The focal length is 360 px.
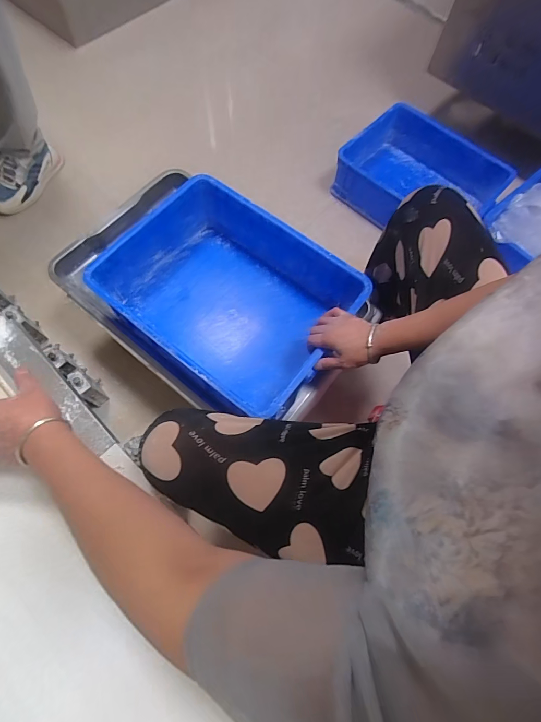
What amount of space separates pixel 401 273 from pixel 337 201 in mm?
641

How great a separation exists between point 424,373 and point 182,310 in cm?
60.9

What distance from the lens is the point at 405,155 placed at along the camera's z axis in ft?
3.972

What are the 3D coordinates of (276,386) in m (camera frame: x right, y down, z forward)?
(0.012, 0.049, 0.712)

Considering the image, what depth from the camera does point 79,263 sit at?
790 mm

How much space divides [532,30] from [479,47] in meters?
0.162

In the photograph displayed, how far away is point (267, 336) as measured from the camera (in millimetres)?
747

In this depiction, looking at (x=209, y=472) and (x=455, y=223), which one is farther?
(x=455, y=223)

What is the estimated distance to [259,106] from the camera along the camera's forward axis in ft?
4.953

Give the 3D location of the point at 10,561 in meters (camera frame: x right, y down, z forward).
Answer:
(-0.295, 0.228, 0.410)

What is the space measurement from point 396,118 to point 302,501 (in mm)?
1231

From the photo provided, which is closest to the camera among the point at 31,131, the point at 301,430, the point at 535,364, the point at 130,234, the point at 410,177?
the point at 535,364

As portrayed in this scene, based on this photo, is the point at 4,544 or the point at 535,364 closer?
the point at 535,364

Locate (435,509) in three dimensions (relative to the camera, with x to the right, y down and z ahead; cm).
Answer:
(8.8, 7.9, 19.3)

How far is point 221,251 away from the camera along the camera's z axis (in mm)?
827

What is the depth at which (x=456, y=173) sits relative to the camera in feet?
3.786

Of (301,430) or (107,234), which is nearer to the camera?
(301,430)

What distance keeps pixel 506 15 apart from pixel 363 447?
131.0 centimetres

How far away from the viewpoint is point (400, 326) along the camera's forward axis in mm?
535

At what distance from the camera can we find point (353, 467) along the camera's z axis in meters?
0.448

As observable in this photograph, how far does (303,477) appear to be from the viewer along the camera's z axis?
42.8cm

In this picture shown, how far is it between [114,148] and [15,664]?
144.3 cm

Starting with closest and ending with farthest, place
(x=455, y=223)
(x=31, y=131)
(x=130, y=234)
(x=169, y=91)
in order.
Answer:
(x=455, y=223), (x=130, y=234), (x=31, y=131), (x=169, y=91)
